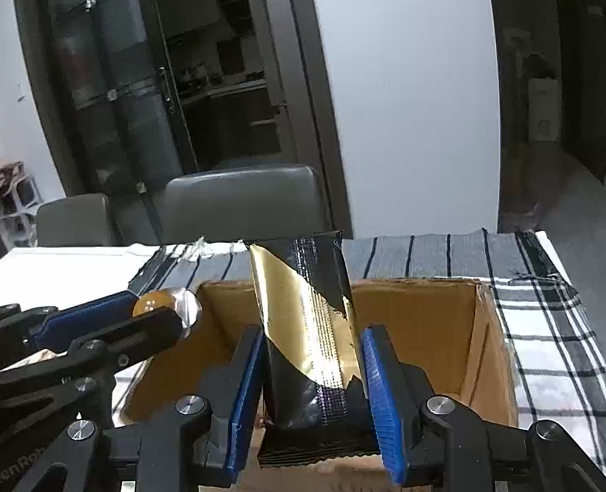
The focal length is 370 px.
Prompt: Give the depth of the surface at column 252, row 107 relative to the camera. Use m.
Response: 3.328 m.

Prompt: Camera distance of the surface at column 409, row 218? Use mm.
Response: 1437 mm.

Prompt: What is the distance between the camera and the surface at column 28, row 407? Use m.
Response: 0.080 m.

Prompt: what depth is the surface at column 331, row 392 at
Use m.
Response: 0.107 m.

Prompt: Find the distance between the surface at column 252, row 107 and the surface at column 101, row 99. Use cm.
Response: 190.7 cm.

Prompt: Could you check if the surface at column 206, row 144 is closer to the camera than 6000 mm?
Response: Yes.

